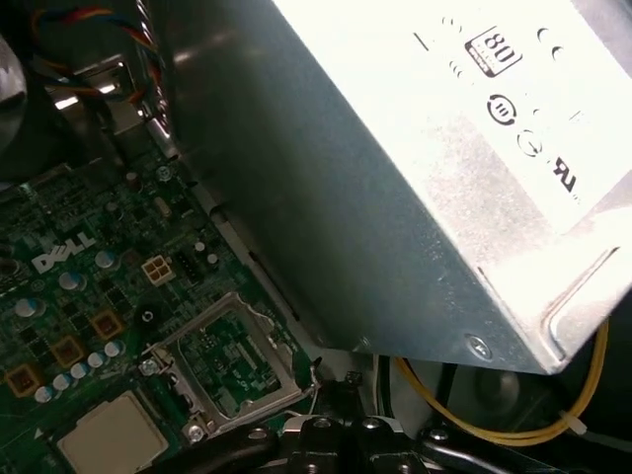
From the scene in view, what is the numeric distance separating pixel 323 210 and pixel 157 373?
122 millimetres

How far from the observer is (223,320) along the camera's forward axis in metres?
0.189

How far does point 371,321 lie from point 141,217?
129 mm

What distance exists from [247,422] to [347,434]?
90 millimetres

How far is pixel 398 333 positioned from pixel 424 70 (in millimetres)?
66

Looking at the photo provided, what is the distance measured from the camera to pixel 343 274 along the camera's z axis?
0.116 meters

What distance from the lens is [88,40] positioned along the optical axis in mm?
145

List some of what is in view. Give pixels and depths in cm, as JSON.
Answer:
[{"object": "cpu", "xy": [112, 440], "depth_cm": 16.0}]

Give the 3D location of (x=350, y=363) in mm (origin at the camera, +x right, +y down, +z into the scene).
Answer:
(19, 65, 210)

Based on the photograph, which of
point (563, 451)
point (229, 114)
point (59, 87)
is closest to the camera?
point (229, 114)

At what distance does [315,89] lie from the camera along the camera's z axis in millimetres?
73

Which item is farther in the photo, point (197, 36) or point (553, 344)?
point (197, 36)

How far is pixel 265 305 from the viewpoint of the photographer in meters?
0.195

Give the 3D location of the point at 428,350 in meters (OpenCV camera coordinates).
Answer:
(0.028, 0.027, 0.097)

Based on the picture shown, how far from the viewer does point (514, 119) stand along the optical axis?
0.244 ft

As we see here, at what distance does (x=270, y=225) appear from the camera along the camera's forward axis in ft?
0.499

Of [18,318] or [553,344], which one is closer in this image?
[553,344]

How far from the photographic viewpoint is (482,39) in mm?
77
